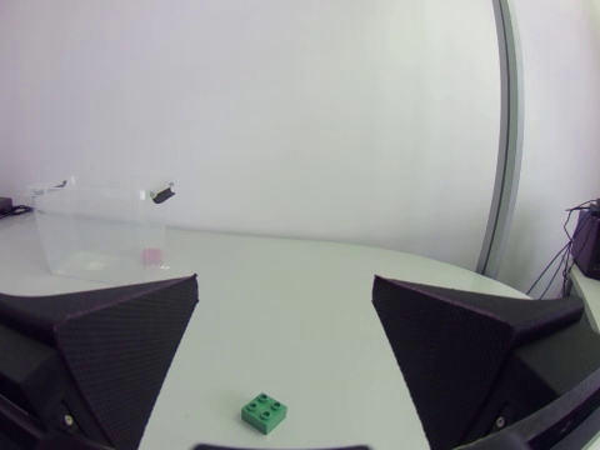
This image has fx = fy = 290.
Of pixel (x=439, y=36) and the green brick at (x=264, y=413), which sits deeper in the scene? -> Pixel (x=439, y=36)
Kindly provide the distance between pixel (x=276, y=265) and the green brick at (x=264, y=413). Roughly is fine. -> 16 inches
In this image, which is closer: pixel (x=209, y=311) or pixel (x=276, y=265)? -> Pixel (x=209, y=311)
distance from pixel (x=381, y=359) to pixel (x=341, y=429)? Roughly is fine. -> 5 inches
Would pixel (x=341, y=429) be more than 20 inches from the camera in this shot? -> No
